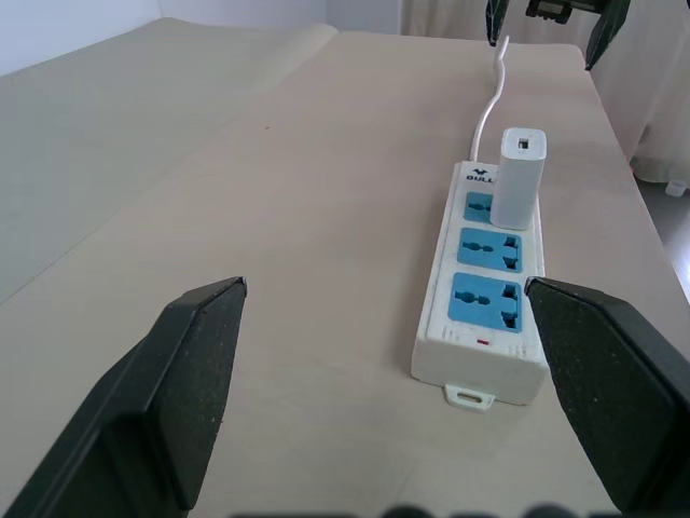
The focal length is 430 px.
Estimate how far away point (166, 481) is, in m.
0.065
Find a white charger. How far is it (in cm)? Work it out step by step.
Position in the image: (523, 146)
Opposite edges: (511, 229), (527, 129)
Apparent size = √((527 - 511)² + (229 - 129)²) = 101 px
Physical size ≈ 5.4 cm
Depth = focal length × physical size / apparent size = 430 × 5.4 / 101 = 23.0 cm
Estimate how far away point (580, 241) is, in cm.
28.8
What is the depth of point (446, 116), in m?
0.445
